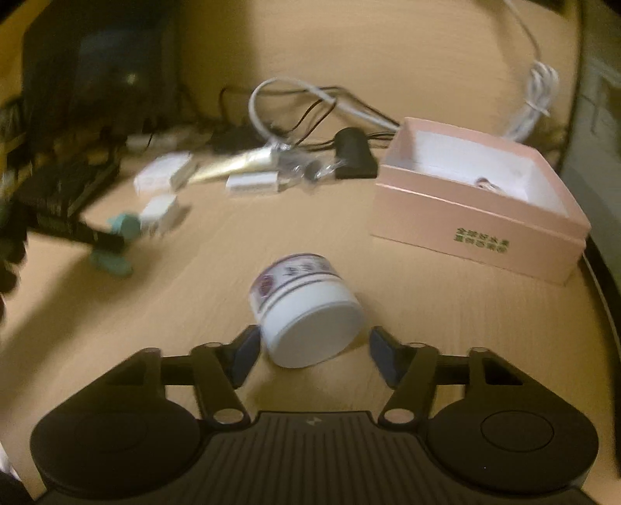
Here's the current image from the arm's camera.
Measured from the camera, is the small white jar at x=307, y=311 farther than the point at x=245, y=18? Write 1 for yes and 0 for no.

0

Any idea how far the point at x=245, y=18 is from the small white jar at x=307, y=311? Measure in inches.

~19.4 inches

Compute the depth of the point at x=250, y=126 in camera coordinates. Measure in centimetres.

~42.0 centimetres

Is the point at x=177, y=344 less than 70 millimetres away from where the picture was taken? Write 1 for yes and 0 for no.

0

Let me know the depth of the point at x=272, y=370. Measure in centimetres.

~16.4 centimetres

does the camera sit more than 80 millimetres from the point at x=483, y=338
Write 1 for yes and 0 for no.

1

